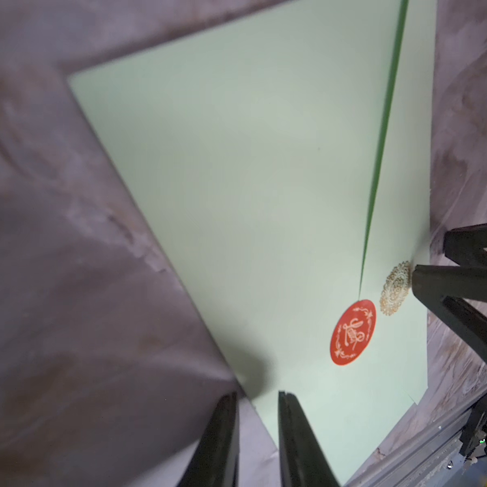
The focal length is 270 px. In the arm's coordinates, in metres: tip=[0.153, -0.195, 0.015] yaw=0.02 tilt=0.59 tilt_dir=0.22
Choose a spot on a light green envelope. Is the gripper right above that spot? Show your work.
Light green envelope: at (235, 119)
Spot straight below the gripper: (251, 393)
Offset right in the picture ~ -0.004 m
Offset up in the picture ~ 0.086 m
Picture right, in the arm's axes = (cos(yaw), sin(yaw)) = (cos(0.02), sin(0.02)) = (1.000, 0.020)
Picture up, in the arm's axes = (-sin(yaw), cos(yaw)) = (-0.020, 1.000)
Move = offset right * picture right + offset up * picture up = -0.004 * (1.000, 0.020) + 0.086 * (-0.020, 1.000) = (-0.006, 0.086) m
Target = tip + move = (0.153, -0.195) + (-0.006, 0.086) = (0.147, -0.109) m
Distance to move = sqrt((-0.006)**2 + 0.086**2) = 0.086 m
Lined up (within 0.02 m)? 0.086 >= 0.02, so no
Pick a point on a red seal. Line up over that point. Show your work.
Red seal: at (354, 328)
Spot straight below the gripper: (251, 393)
Offset right in the picture ~ 0.054 m
Offset up in the picture ~ 0.006 m
Picture right, in the arm's axes = (cos(yaw), sin(yaw)) = (cos(0.02), sin(0.02)) = (1.000, 0.020)
Picture up, in the arm's axes = (-sin(yaw), cos(yaw)) = (-0.020, 1.000)
Move = offset right * picture right + offset up * picture up = 0.054 * (1.000, 0.020) + 0.006 * (-0.020, 1.000) = (0.054, 0.007) m
Target = tip + move = (0.153, -0.195) + (0.054, 0.007) = (0.207, -0.188) m
Distance to move = sqrt(0.054**2 + 0.007**2) = 0.054 m
Lined up before moving (within 0.02 m)? 0.054 >= 0.02, so no
